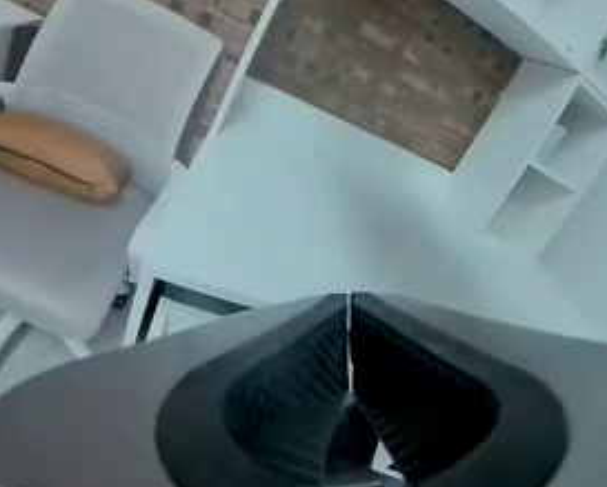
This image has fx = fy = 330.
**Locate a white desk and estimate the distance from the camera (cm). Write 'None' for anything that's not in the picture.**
(307,205), 58.0 cm

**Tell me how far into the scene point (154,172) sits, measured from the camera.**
Approximately 83.6 cm.

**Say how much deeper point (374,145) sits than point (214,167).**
Approximately 34.4 cm.

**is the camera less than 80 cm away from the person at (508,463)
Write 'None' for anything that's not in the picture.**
None

